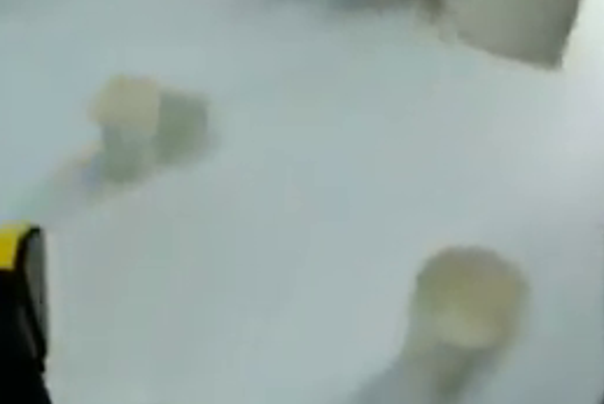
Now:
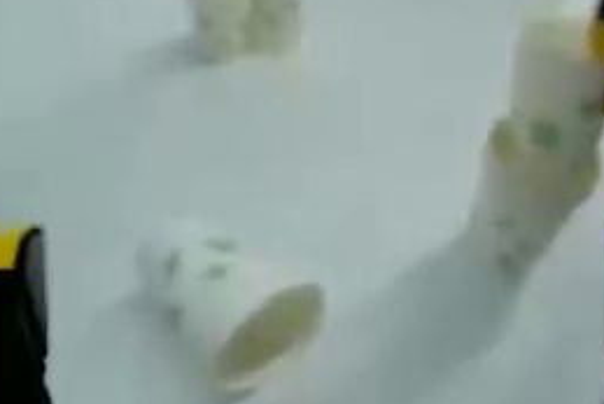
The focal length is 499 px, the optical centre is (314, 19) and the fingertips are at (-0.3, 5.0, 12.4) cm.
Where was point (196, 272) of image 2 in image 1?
out of view
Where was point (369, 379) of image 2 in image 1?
out of view
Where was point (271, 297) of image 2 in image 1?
out of view
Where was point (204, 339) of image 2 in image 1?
out of view
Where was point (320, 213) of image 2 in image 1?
[252, 349]
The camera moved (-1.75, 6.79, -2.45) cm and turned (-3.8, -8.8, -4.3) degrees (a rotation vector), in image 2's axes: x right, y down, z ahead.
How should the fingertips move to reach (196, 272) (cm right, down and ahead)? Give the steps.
In image 1: out of view, so can't triangulate
Depth ~ 21.3 cm
Right of the camera ~ -5.7 cm
Down from the camera ~ 12.2 cm
Offset = (right, down, depth) - fingertips = (-5.7, 12.2, 21.3) - (-0.3, 5.0, 12.4) = (-5.4, 7.2, 8.9) cm
Would the fingertips close on that exact spot? no
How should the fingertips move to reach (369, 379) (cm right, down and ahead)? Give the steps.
In image 1: out of view, so can't triangulate
Depth ~ 21.5 cm
Right of the camera ~ 2.9 cm
Down from the camera ~ 19.3 cm
Offset = (right, down, depth) - fingertips = (2.9, 19.3, 21.5) - (-0.3, 5.0, 12.4) = (3.2, 14.3, 9.1) cm
Would the fingertips close on that exact spot? no
